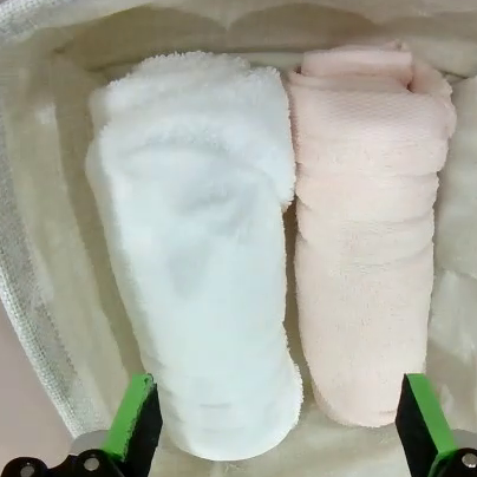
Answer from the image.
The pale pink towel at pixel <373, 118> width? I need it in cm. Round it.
6 cm.
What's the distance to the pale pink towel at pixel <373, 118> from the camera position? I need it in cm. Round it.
15 cm.
